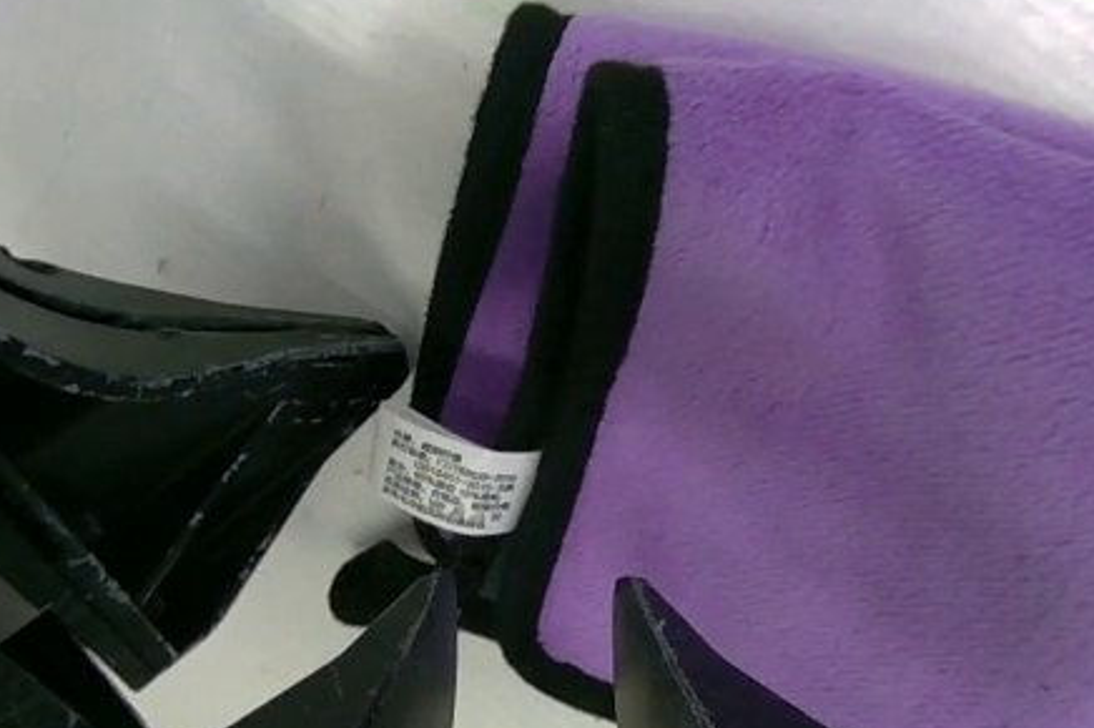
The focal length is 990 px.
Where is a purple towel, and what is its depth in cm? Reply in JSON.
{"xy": [932, 382], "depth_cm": 16.6}
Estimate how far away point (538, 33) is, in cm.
16.6
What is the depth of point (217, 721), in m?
0.30
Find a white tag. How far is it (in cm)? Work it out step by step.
Position in the image: (462, 488)
Endpoints: (374, 453), (522, 501)
Apparent size = sqrt((522 - 374)**2 + (501 - 453)**2) = 156 px
Real size ~ 3.2 cm
Distance = focal length * real size / apparent size = 990 * 3.2 / 156 = 20.3 cm
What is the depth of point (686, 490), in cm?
19.6
